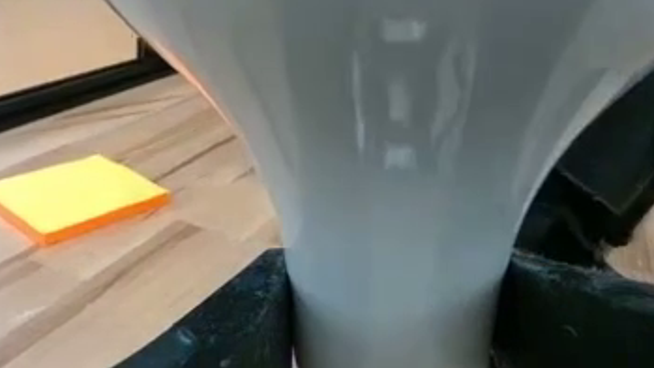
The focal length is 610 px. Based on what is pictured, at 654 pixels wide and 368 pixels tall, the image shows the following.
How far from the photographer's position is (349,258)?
7.9 cm

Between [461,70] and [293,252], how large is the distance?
3.8cm

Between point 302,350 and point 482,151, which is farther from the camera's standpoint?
point 302,350

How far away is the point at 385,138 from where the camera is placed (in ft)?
0.219

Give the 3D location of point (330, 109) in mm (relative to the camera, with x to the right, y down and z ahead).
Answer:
(0, -8, 66)

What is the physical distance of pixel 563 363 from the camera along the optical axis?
7.9 centimetres

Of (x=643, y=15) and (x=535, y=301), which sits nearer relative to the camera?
(x=643, y=15)

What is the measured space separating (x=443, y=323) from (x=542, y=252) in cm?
8.8

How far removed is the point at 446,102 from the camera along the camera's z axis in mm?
64

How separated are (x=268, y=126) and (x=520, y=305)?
0.156 feet

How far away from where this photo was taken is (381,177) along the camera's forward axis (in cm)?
7.0

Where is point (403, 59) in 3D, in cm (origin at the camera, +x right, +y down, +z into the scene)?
(0.8, -1.2, 6.0)

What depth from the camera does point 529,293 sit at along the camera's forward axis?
0.087 metres

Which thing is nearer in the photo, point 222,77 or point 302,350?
point 222,77

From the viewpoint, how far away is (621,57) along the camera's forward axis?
63 mm

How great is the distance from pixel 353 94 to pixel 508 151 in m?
0.020

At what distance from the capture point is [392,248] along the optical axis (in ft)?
0.253
